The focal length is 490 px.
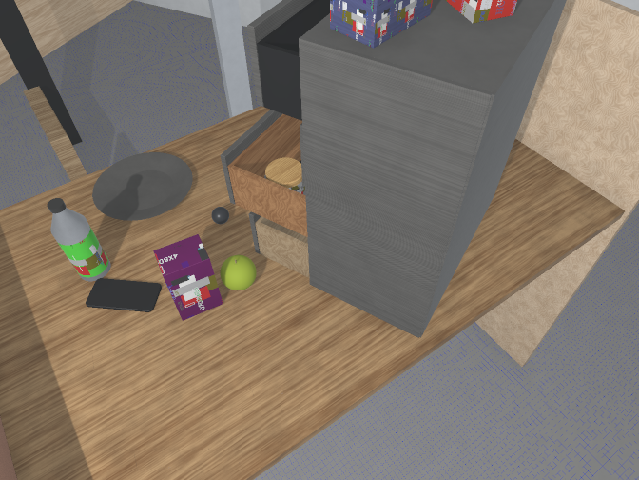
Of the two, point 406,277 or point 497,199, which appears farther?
point 497,199

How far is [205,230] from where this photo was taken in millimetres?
1187

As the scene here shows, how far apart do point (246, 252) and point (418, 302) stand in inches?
17.07

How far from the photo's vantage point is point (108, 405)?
91.2 cm

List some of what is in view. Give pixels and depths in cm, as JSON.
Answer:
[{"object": "plate", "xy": [142, 186], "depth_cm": 128.4}, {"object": "ball", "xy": [220, 215], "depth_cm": 116.9}, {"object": "bottle", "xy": [78, 241], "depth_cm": 99.9}, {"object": "box", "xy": [189, 276], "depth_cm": 93.8}]

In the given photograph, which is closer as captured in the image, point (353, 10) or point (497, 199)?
point (353, 10)

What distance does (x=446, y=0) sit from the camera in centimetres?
70.9

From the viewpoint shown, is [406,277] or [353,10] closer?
[353,10]

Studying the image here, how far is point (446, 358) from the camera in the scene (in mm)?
1897

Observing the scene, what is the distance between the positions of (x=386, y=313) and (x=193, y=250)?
1.330 feet

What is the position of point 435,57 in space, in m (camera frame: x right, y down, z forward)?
(0.145, -0.228, 0.612)

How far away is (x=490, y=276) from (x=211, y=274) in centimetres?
60.9

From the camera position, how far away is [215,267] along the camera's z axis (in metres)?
1.116

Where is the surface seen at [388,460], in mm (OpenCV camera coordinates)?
(234, 750, 1660)

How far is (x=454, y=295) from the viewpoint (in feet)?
3.476

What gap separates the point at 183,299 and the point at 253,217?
0.219 meters

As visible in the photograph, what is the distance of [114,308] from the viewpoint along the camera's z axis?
1.041 metres

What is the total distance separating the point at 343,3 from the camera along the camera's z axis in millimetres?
619
